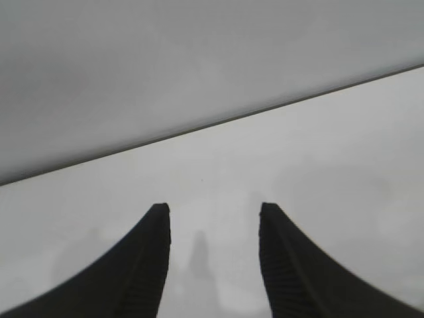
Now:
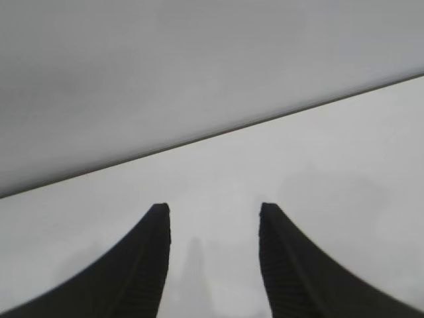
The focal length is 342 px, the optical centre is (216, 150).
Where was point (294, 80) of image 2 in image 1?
[301, 64]
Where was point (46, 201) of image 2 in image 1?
[38, 194]
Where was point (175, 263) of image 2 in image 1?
[176, 258]
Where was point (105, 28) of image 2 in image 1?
[97, 2]
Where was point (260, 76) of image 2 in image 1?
[265, 59]
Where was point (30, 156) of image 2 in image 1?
[20, 145]
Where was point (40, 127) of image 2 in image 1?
[29, 114]
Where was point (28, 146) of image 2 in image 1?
[17, 135]
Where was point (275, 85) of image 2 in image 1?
[281, 70]
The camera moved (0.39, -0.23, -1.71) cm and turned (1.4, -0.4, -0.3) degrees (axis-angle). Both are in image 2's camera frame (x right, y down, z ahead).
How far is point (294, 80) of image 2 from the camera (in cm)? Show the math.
Match in image 1: (301, 64)
Lens distortion: small
Without the rotation = (301, 64) rotated by (-1.4, 0.4, 0.3) degrees = (303, 73)
Shift in x = 303 - 294 = 9 px, too small to triangulate
Depth ~ 31.6 cm
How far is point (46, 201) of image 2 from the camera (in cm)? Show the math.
Match in image 1: (38, 194)
Lens distortion: small
Without the rotation = (38, 194) rotated by (-1.4, 0.4, 0.3) degrees = (40, 201)
Shift in x = 40 - 46 = -6 px, too small to triangulate
Depth ~ 28.1 cm
